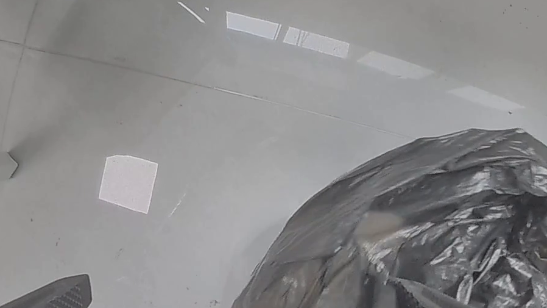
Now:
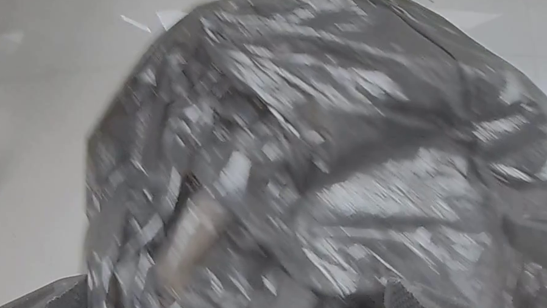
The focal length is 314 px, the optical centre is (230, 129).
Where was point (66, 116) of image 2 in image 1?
[124, 115]
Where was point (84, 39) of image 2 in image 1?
[167, 41]
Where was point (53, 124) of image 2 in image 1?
[108, 119]
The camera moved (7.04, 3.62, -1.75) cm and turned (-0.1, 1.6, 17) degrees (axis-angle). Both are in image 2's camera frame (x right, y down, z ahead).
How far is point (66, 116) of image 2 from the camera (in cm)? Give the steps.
Same point in image 1: (124, 115)
Lens distortion: too large to triangulate
Depth: about 34.6 cm
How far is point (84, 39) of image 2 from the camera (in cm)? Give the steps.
Same point in image 1: (167, 41)
Lens distortion: too large to triangulate
Depth: about 34.7 cm
